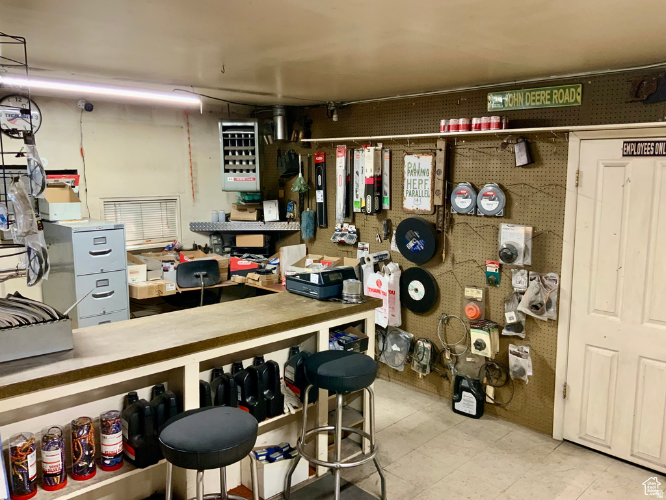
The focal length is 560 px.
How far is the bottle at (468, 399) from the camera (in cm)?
385.9
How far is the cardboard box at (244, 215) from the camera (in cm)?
530.8
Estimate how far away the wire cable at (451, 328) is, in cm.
397.6
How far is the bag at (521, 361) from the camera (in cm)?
354.5
